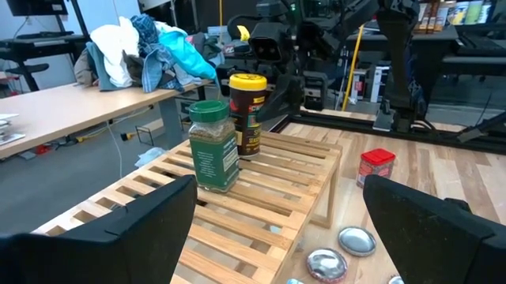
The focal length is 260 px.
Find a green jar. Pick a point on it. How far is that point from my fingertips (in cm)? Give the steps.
Where the fingertips would meet: at (279, 188), depth ≈ 11.0 cm
Green jar: at (211, 133), depth ≈ 28.2 cm
Ahead = object depth − fingertip depth = 28.2 − 11.0 = 17.2 cm
Right of the fingertips ≈ -5.8 cm
Down from the fingertips ≈ -3.1 cm
Distance = √(ahead² + right² + down²) = √(17.2² + (-5.8)² + (-3.1)²) = 18.4 cm
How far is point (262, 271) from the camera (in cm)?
22.4
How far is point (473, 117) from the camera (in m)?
2.490
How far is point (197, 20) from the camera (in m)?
2.927
